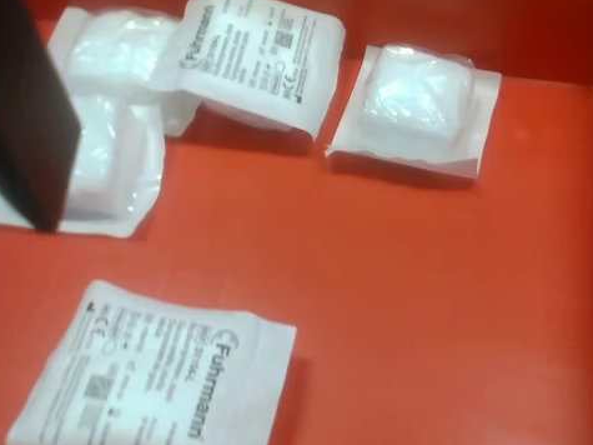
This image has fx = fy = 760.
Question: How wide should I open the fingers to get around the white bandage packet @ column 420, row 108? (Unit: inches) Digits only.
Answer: 2.7

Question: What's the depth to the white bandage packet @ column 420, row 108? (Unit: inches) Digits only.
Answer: 13.9

